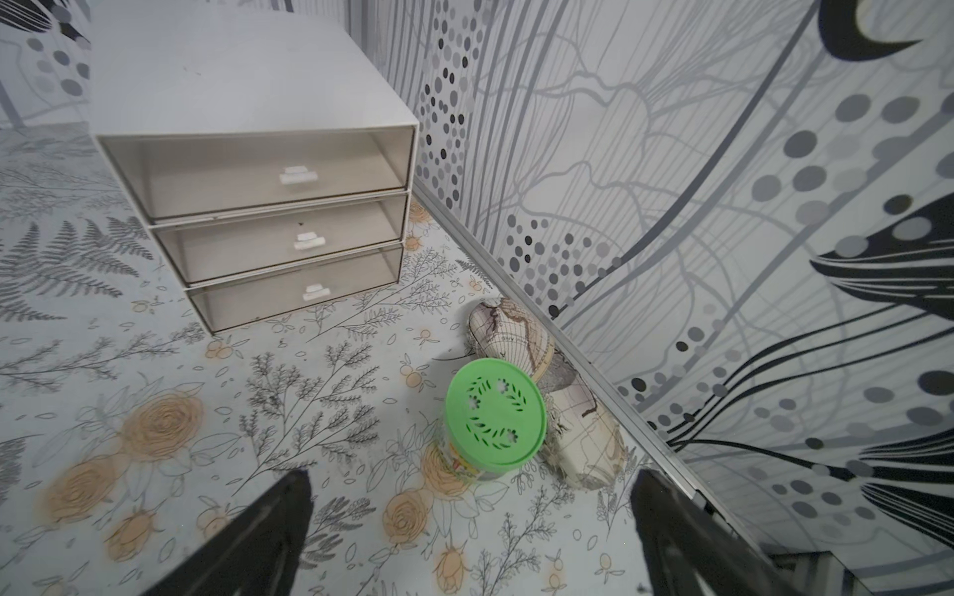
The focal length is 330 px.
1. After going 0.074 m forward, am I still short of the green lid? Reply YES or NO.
YES
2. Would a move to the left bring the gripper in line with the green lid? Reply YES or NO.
NO
